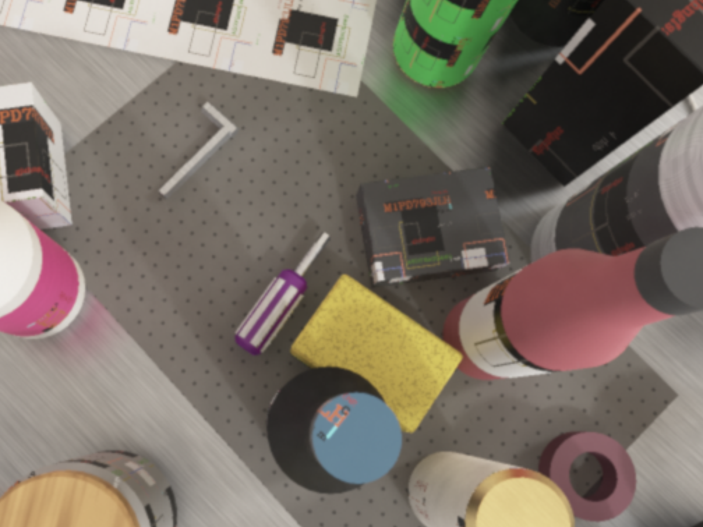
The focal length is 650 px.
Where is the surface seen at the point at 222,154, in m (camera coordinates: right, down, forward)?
(-0.096, -0.080, 0.475)

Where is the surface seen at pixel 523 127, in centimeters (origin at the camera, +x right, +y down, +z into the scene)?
(12.2, -9.7, 49.3)

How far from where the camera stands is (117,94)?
47.6 centimetres

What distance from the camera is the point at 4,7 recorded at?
1.568 feet

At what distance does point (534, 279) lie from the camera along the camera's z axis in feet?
1.082

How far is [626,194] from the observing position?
367mm

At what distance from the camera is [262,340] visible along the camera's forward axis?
1.412ft

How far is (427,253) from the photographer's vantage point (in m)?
0.451

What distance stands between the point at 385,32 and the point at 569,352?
11.94 inches

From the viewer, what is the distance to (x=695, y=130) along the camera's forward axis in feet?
1.047

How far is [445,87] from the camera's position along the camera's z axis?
1.662ft

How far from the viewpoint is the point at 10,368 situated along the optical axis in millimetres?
423

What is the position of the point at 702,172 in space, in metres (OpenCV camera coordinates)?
(0.153, -0.040, 0.309)
